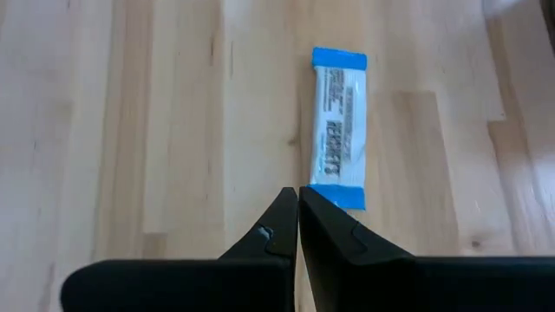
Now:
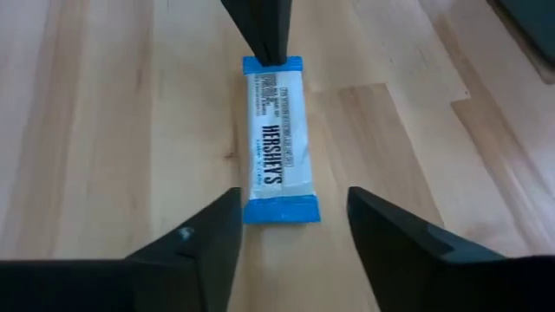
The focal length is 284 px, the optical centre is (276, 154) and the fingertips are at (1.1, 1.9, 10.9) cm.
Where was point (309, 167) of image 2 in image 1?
[363, 164]
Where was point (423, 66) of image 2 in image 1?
[471, 79]
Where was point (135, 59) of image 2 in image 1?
[207, 29]
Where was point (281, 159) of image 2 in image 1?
[341, 154]
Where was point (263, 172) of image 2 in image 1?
[324, 163]
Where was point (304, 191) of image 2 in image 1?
[355, 184]
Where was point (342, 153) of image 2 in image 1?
[389, 154]
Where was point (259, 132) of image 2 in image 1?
[324, 126]
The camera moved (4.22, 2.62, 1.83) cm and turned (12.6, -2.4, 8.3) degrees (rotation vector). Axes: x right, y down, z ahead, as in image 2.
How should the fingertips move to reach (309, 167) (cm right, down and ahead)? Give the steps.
Match in image 1: (363, 164)
Lens distortion: small
Without the rotation = (363, 164) rotated by (-12.6, 2.4, -8.3) degrees = (384, 214)
Shift in x = 384 - 309 = 75 px
Pixels from centre = 384 - 276 = 108 px
Depth = (focal length · move right - pixels from centre · move ahead) / shift = (284 · 4.22 - 108 · 1.83) / 75 = (1198.48 - 197.64) / 75 = 1000.84 / 75 = 13.3 cm
Right of the camera = (x - centre x) · depth / focal length = (309 - 276) · 13.3 / 284 = 1.5 cm
Down from the camera = (y - centre y) · depth / focal length = (167 - 154) · 13.3 / 284 = 0.6 cm
Offset = (right, down, depth) - fingertips = (1.5, 0.6, 13.3) - (1.1, 1.9, 10.9) = (0.4, -1.3, 2.4) cm
Between the fingers? no
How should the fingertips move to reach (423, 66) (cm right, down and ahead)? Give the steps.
Match in image 1: (471, 79)
Lens distortion: small
Without the rotation = (471, 79) rotated by (-12.6, 2.4, -8.3) degrees = (472, 114)
Shift in x = 472 - 423 = 49 px
Pixels from centre = 472 - 276 = 196 px
Depth = (focal length · move right - pixels from centre · move ahead) / shift = (284 · 4.22 - 196 · 1.83) / 49 = (1198.48 - 358.68) / 49 = 839.8 / 49 = 17.1 cm
Right of the camera = (x - centre x) · depth / focal length = (423 - 276) · 17.1 / 284 = 8.9 cm
Down from the camera = (y - centre y) · depth / focal length = (66 - 154) · 17.1 / 284 = -5.3 cm
Offset = (right, down, depth) - fingertips = (8.9, -5.3, 17.1) - (1.1, 1.9, 10.9) = (7.8, -7.2, 6.2) cm
Between the fingers? no
